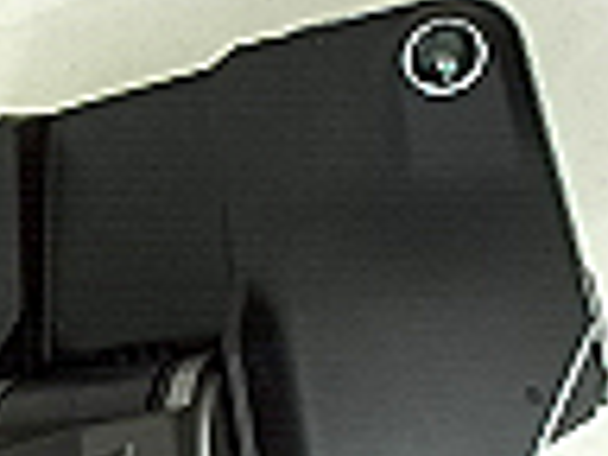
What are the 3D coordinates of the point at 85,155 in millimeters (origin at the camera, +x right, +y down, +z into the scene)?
(-205, -69, 516)

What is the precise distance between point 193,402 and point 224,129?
8.25 inches

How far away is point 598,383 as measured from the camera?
404 mm

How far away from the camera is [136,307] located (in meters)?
0.463

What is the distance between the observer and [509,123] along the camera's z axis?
16.37 inches

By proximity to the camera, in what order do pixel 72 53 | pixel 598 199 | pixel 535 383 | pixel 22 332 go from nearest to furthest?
pixel 535 383 < pixel 22 332 < pixel 598 199 < pixel 72 53

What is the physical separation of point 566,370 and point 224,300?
0.237m

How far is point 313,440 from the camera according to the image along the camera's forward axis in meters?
0.391

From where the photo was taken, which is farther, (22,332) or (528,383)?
(22,332)

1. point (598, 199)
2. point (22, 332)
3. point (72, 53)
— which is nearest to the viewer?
point (22, 332)

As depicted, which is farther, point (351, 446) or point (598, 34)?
point (598, 34)

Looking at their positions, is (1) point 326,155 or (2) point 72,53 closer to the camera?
(1) point 326,155

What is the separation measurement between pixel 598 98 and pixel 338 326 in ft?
1.491

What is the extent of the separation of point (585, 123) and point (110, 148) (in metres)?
0.514

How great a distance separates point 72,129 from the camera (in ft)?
1.728

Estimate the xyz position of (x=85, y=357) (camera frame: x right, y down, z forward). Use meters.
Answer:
(-0.184, 0.110, 0.462)

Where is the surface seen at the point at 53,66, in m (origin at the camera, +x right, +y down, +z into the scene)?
(-0.364, -0.237, 0.793)

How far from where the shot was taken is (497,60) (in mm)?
421

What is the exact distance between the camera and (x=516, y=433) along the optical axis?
0.385 metres

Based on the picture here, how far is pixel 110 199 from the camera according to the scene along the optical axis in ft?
1.632

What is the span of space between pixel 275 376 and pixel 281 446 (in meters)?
0.047

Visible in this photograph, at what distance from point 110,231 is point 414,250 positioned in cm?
25.9

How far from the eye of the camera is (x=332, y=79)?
1.426ft
